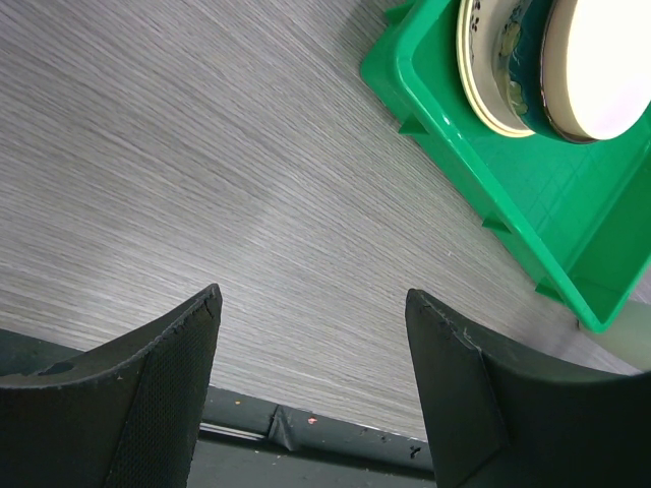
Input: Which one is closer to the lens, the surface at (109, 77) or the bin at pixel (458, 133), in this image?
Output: That would be the surface at (109, 77).
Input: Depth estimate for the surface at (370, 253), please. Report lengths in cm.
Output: The camera is 31.0 centimetres from the surface at (370, 253).
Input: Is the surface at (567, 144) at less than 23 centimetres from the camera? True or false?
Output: false
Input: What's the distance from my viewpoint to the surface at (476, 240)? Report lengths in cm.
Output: Somewhere near 36.2 centimetres.
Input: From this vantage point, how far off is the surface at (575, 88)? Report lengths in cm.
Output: Somewhere near 22.8 centimetres.
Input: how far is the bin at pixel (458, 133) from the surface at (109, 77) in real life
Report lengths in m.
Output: approx 0.192 metres
